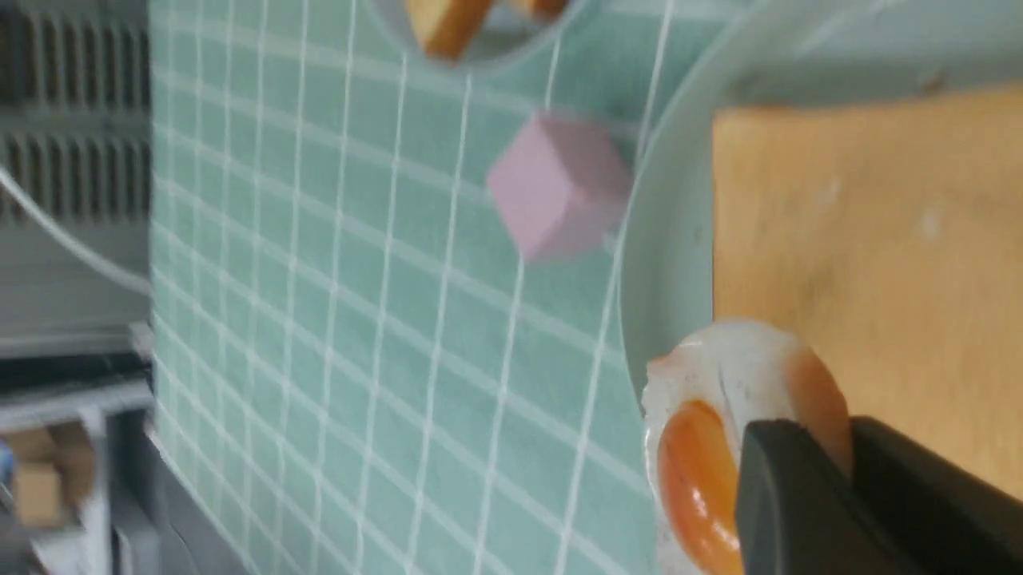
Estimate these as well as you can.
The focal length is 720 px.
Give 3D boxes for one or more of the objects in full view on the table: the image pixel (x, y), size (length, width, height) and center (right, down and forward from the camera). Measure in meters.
1. pink polyhedron block: [559, 185], [0.041, 0.032, 0.034], [0.020, -0.034, 0.256] m

